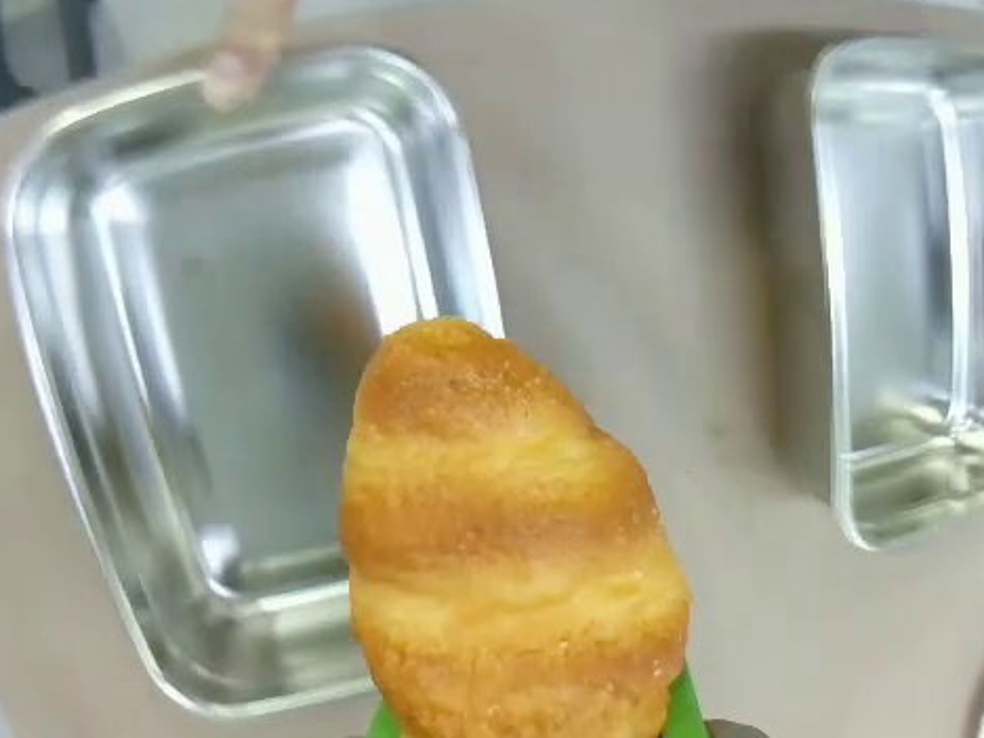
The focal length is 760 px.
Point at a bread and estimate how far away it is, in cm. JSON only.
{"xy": [511, 621], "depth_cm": 10.6}
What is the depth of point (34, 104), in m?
0.200
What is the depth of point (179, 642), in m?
0.236
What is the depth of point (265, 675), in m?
0.242
